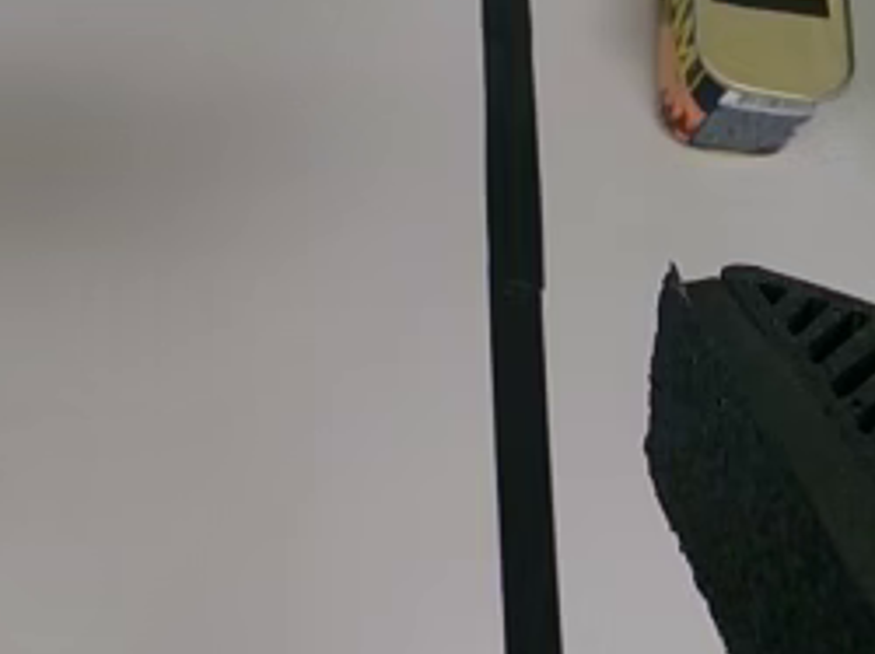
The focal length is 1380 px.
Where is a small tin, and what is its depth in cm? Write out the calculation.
Position in the image: (757, 40)
Edge pixels: (659, 5), (845, 5)
Apparent size = 845 - 659 = 186 px
True size ≈ 6.3 cm
Distance from the camera = focal length · true size / apparent size = 1380 · 6.3 / 186 = 46.7 cm
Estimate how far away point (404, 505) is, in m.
0.441
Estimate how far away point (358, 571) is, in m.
0.431
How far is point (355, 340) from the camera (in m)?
0.463
